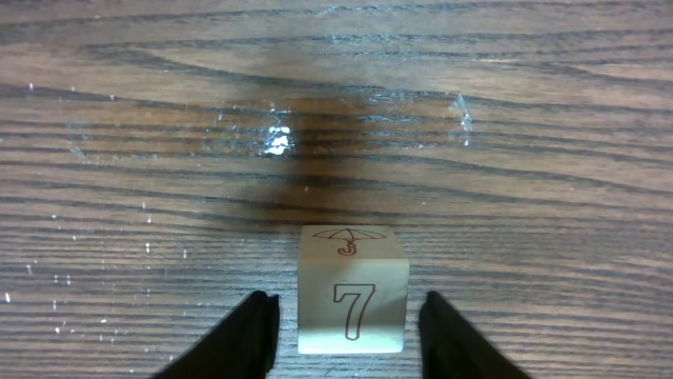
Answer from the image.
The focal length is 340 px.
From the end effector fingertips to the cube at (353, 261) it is 1.6 centimeters.
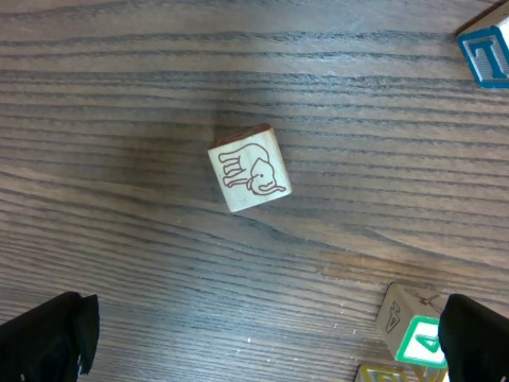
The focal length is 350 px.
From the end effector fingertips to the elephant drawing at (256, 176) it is 6.9 centimeters.
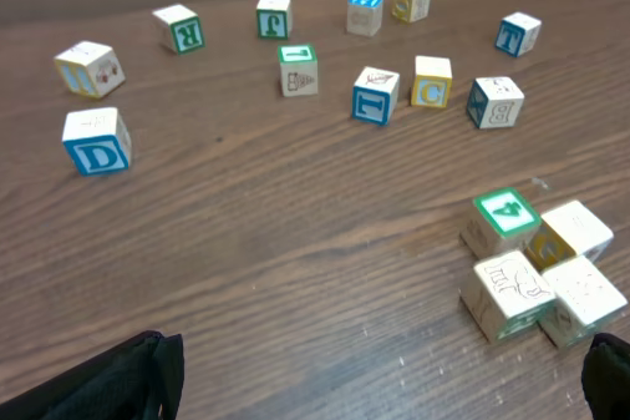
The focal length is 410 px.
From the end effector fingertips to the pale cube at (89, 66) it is 33.1 centimeters.
